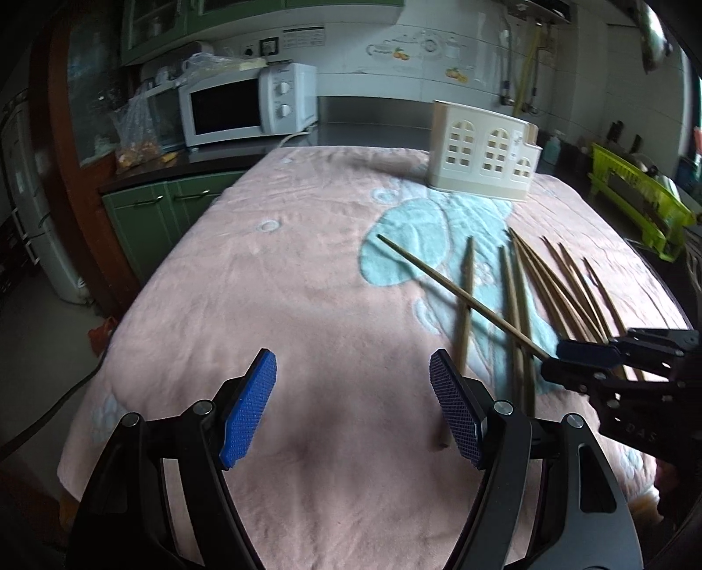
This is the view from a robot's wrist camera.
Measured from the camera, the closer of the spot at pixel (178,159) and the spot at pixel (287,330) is the spot at pixel (287,330).
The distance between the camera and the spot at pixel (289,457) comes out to 12.5 centimetres.
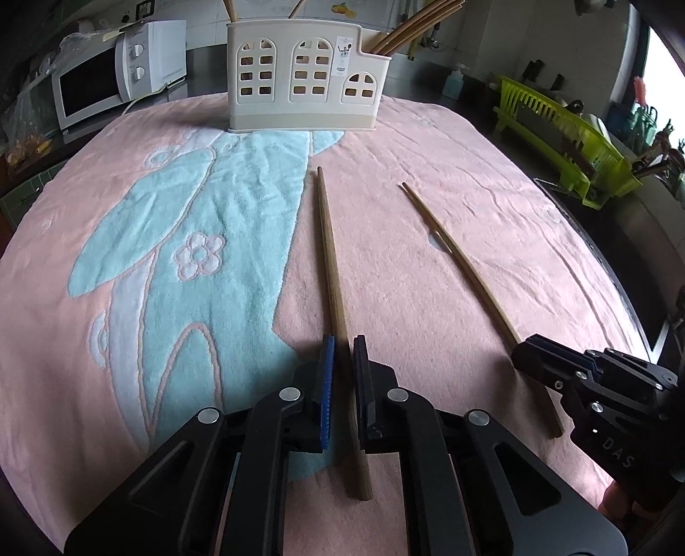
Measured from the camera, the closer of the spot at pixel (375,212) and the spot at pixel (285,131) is the spot at pixel (375,212).
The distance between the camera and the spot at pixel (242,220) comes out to 17.3 centimetres.
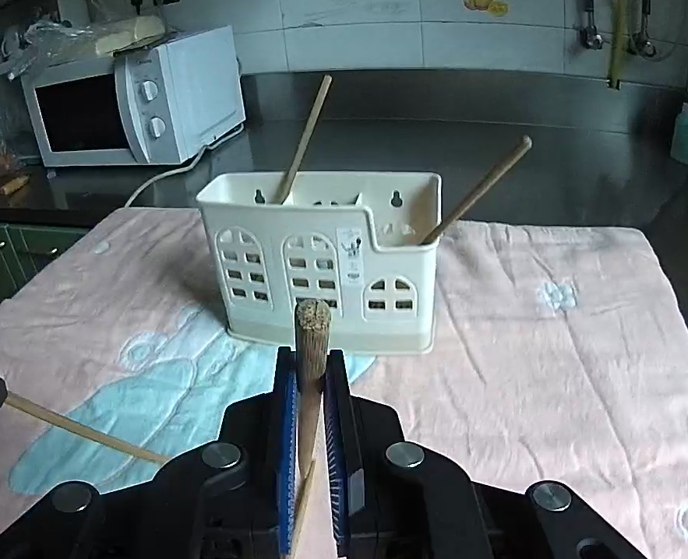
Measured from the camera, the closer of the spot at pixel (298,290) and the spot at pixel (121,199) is the spot at pixel (298,290).
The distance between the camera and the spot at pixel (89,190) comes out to 86.6 centimetres.
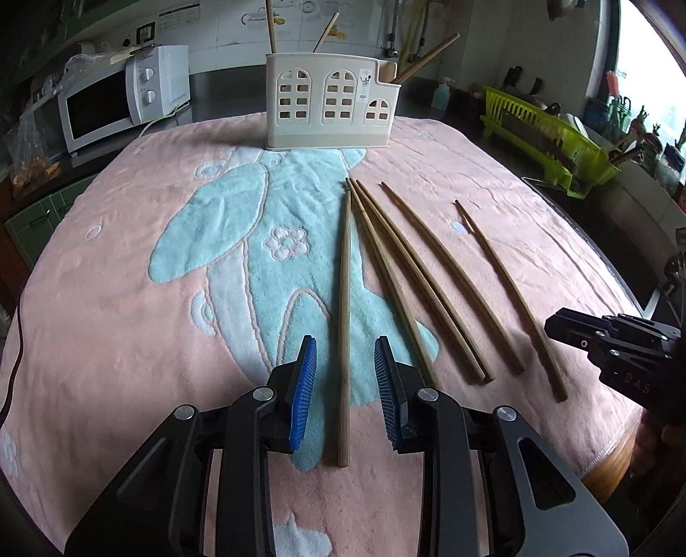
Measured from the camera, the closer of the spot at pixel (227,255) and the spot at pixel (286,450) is the spot at pixel (286,450).
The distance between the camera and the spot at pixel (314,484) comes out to 9.8 centimetres.
